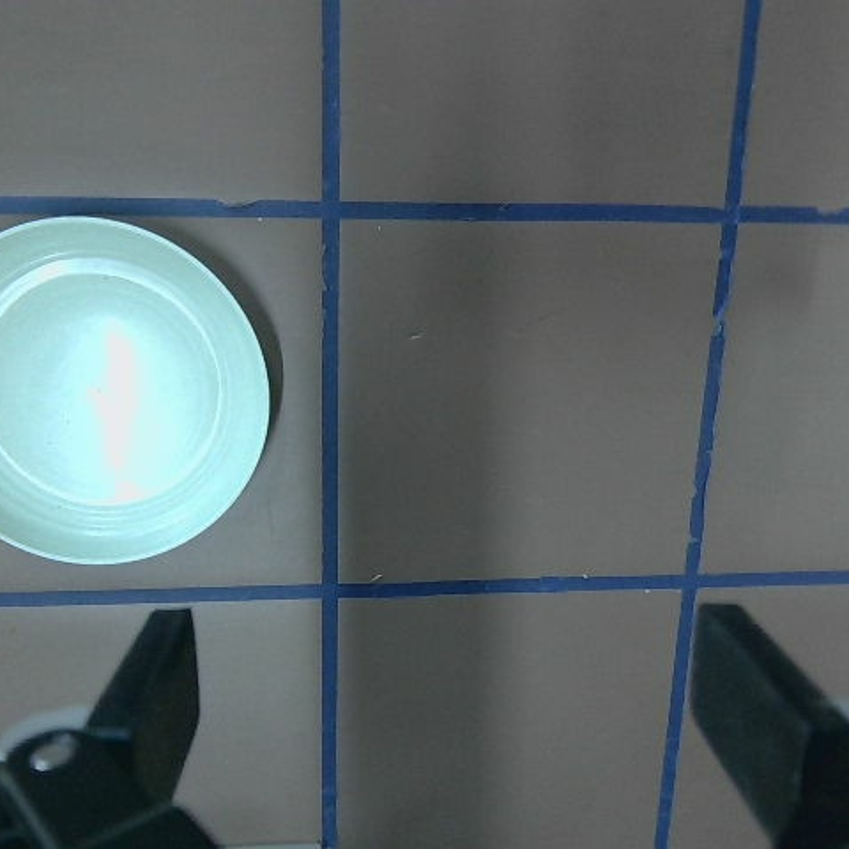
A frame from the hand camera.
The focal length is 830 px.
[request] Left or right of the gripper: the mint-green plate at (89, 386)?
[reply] Left
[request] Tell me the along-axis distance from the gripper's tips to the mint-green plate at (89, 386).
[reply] 0.319m
